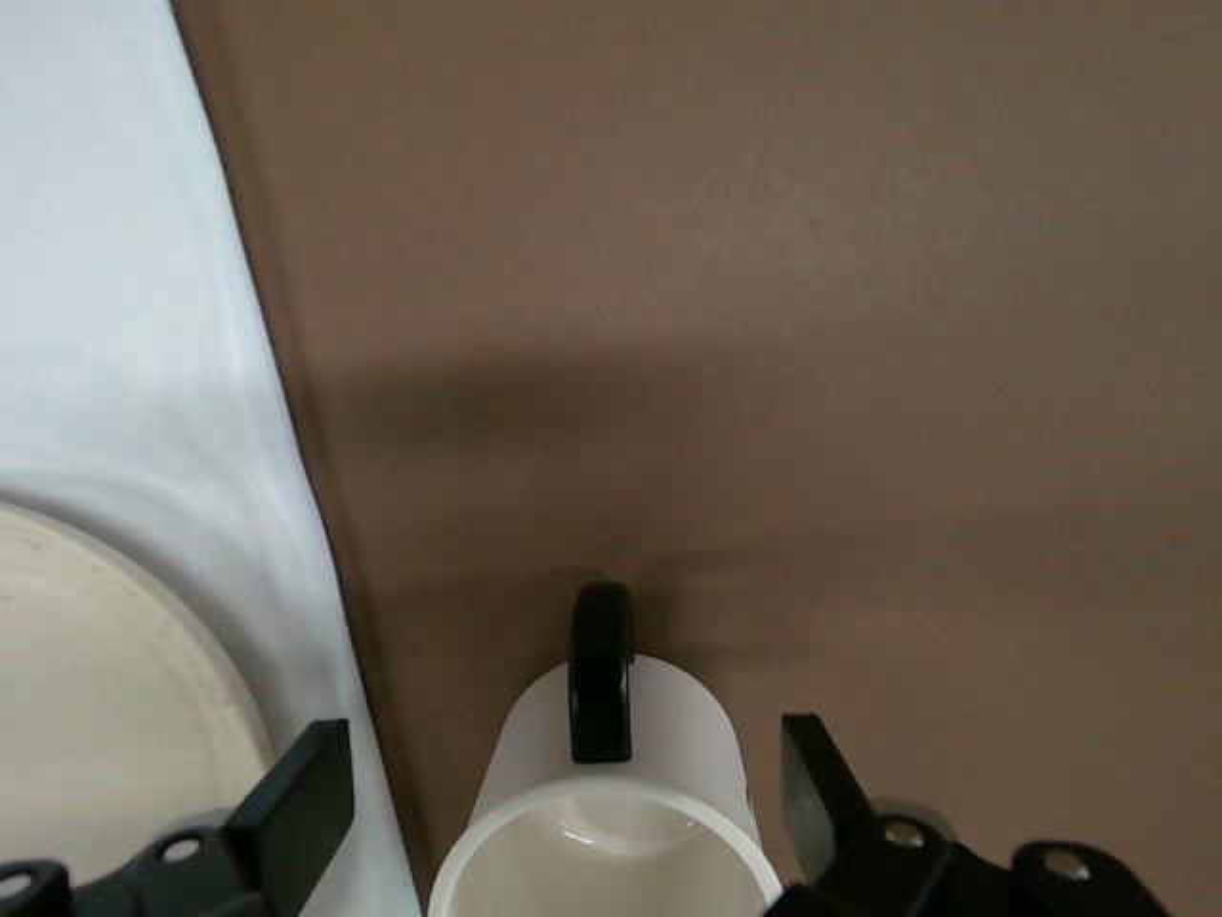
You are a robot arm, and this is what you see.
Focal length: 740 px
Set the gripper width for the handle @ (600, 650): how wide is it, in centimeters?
1.5

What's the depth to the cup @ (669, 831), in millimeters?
271

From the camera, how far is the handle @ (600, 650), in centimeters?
19.6

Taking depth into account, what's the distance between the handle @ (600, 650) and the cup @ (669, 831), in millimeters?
117

